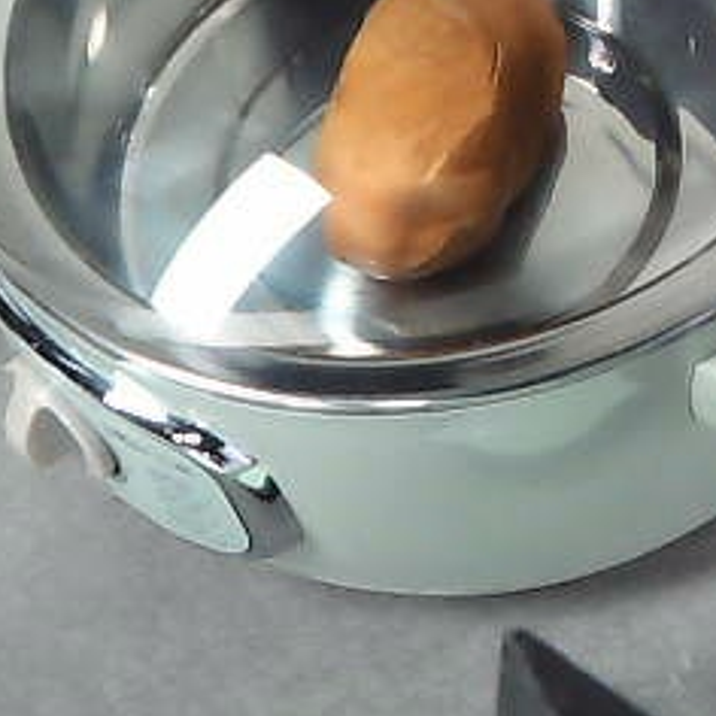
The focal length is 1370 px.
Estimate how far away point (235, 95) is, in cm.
43.6
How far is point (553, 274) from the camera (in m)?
0.379
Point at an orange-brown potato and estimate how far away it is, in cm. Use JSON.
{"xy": [441, 122], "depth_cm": 34.0}
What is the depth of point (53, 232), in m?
0.330
